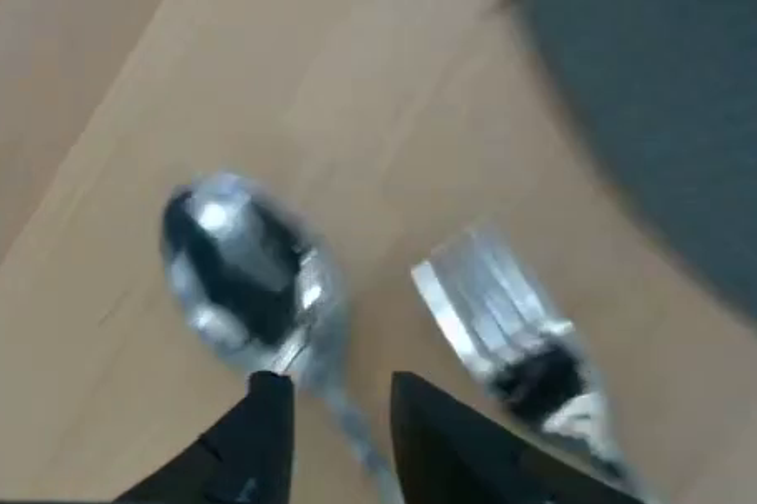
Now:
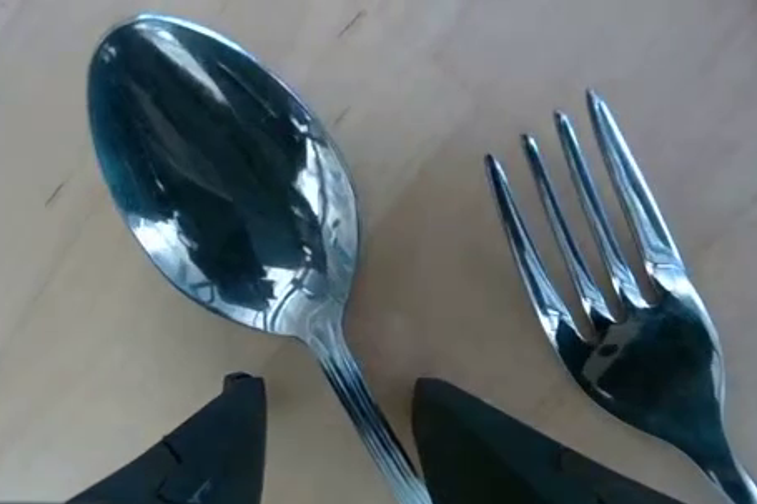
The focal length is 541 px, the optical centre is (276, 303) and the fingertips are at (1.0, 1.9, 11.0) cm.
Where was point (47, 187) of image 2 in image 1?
[108, 302]
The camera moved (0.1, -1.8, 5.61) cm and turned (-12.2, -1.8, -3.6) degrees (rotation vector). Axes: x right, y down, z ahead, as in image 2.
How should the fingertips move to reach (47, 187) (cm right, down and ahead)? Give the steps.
Match in image 1: (108, 302)
Lens distortion: small
With the camera's turn undone = (108, 302) rotated by (12.2, 1.8, 3.6) degrees = (127, 175)
Parallax in x = 127 - 47 = 80 px
Pixels from centre = 127 - 276 = -149 px
Depth = (focal length * move right - pixels from centre * move ahead) / parallax = (541 * 0.1 - (-149) * 5.61) / 80 = (54.1 - (-835.89)) / 80 = 889.99 / 80 = 11.1 cm
Right of the camera = (x - centre x) * depth / focal length = (47 - 276) * 11.1 / 541 = -4.7 cm
Down from the camera = (y - centre y) * depth / focal length = (187 - 303) * 11.1 / 541 = -2.4 cm
Offset = (right, down, depth) - fingertips = (-4.7, -2.4, 11.1) - (1.0, 1.9, 11.0) = (-5.7, -4.3, 0.1) cm
If I closed now, would that point be between the fingertips? no
